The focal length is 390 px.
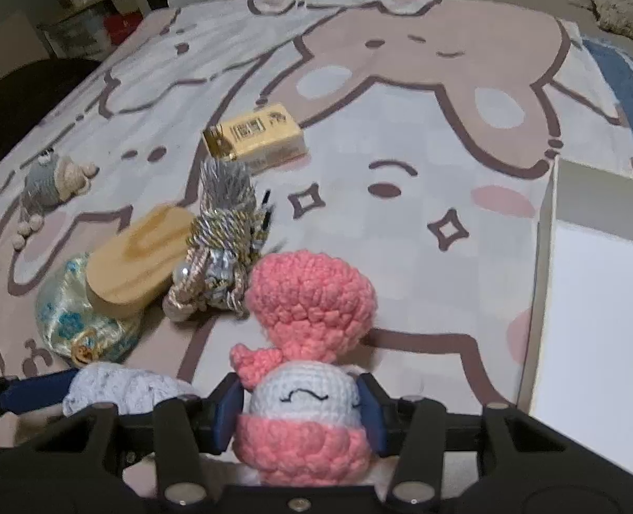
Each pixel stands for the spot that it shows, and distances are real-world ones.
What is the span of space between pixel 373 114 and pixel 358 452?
0.28 meters

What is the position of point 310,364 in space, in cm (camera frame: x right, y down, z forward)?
(-0.2, 3.5, 12.5)

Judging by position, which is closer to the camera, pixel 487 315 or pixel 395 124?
pixel 487 315

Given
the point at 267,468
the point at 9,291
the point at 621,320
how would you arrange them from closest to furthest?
the point at 267,468 → the point at 621,320 → the point at 9,291

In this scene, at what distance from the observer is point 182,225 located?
0.25m

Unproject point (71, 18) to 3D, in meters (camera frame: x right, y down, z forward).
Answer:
(-1.071, -1.102, 1.244)

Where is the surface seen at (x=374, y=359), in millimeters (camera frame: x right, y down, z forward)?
(31, 54, 201)

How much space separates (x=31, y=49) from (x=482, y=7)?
1851mm

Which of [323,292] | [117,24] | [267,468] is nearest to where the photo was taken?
[267,468]

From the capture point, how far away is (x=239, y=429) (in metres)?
0.11

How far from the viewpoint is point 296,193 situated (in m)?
0.28

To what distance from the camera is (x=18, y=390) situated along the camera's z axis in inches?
5.96

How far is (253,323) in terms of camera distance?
0.747ft

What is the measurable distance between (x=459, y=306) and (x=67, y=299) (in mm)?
249

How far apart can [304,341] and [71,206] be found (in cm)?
30.7

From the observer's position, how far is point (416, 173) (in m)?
0.28

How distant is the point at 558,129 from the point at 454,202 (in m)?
0.13

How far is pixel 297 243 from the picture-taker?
0.844 feet

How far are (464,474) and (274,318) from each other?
0.11 m

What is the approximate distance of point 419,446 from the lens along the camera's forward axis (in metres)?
0.07

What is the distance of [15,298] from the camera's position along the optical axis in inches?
10.36

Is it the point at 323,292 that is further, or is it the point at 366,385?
the point at 323,292

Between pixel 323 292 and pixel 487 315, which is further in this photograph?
pixel 487 315
